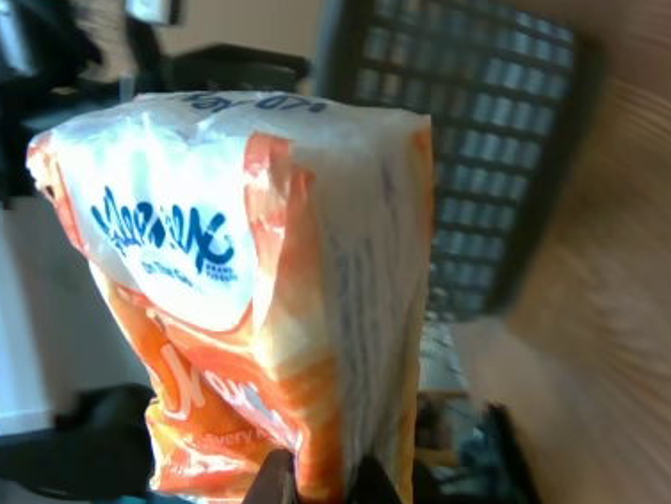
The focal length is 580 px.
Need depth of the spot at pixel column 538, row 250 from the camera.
25.3 inches

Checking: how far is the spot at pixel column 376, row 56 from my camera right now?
20.7 inches

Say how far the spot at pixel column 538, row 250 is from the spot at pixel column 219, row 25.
25.5 inches

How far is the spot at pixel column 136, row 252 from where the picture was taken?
3.1 inches

